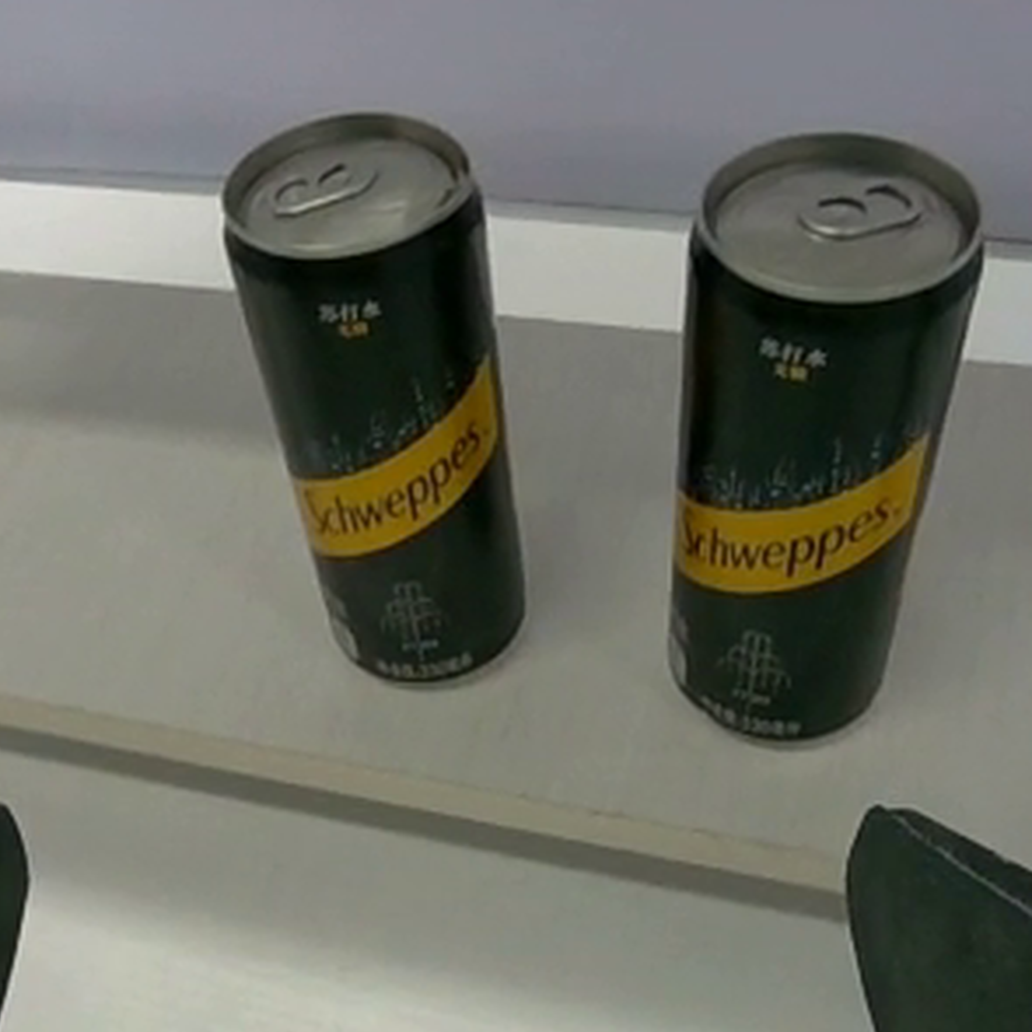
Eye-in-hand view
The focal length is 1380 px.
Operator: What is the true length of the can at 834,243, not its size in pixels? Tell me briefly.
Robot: The true length of the can at 834,243, not its pixel size, is 14.5 centimetres.
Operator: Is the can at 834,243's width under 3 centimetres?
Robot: nope
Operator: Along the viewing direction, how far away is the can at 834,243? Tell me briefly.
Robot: From where the picture was taken, the can at 834,243 is about 26.1 centimetres away.
